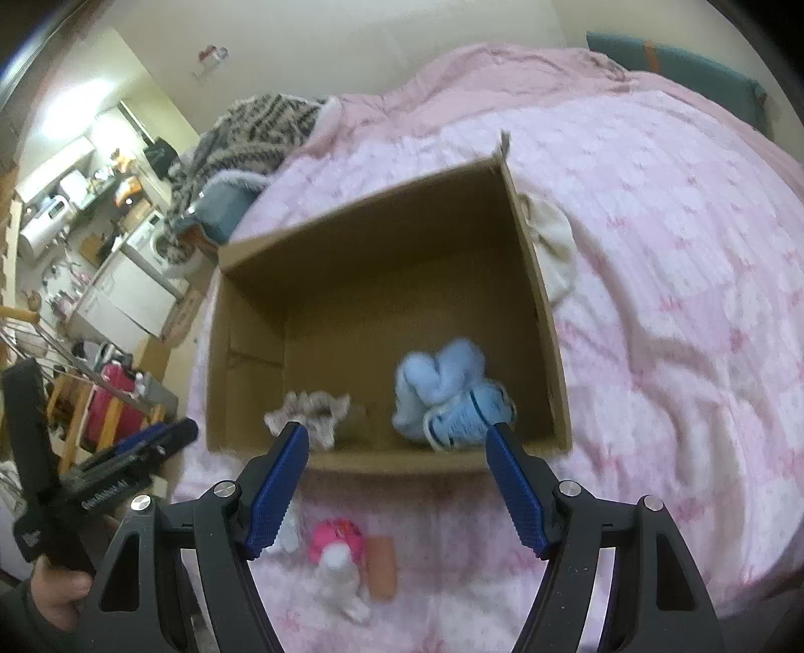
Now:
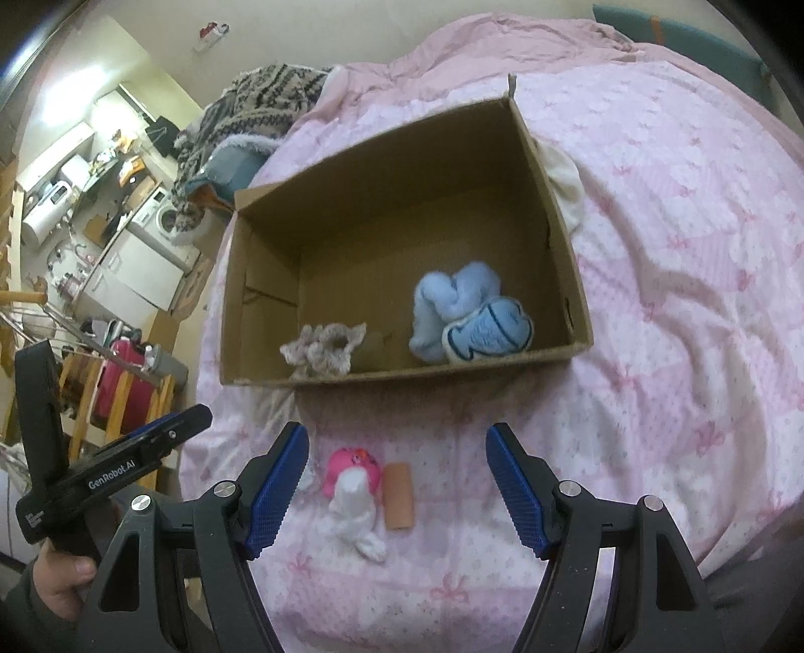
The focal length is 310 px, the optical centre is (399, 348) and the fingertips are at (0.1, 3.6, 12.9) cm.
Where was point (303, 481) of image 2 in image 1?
[290, 543]
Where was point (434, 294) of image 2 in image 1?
[416, 378]
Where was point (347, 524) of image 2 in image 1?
[333, 589]
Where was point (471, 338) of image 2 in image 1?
[452, 428]
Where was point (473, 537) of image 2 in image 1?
[451, 606]
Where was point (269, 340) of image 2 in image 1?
[254, 407]
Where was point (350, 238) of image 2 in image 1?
[335, 300]
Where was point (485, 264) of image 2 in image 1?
[470, 342]
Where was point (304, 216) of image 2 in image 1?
[289, 277]
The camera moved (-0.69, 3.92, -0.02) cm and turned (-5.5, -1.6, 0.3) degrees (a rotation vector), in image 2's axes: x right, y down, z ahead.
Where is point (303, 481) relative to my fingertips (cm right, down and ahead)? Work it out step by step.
In image 1: (290, 543)
Lens distortion: too large to triangulate
Depth ≈ 24.6 cm
Right of the camera ≈ -8.4 cm
Down from the camera ≈ 11.7 cm
From the fingertips = (right, down, depth) - fingertips = (-8.4, 11.7, 24.6) - (0.1, 3.6, 12.9) = (-8.5, 8.1, 11.7) cm
If I closed now, would that point be between the fingertips? no
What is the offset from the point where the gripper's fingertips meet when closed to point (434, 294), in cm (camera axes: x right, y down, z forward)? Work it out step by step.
In image 1: (416, 378)
Lens distortion: small
Corrected for the turn = (416, 378) rotated by (5.5, 1.6, -0.3) degrees = (425, 348)
Shift in y = 348 - 294 = 54 px
Pixels from centre = 348 - 348 = 0 px
Depth = (focal length × move down - pixels from centre × move ahead) / shift = (310 × 3.92 - 0 × (-0.02)) / 54 = (1215.2 - 0) / 54 = 1215.2 / 54 = 22.5 cm
Right of the camera ≈ 2.6 cm
Down from the camera ≈ -4.1 cm
From the fingertips = (right, down, depth) - fingertips = (2.6, -4.1, 22.5) - (0.1, 3.6, 12.9) = (2.5, -7.7, 9.6) cm
If I closed now, would that point be between the fingertips? no
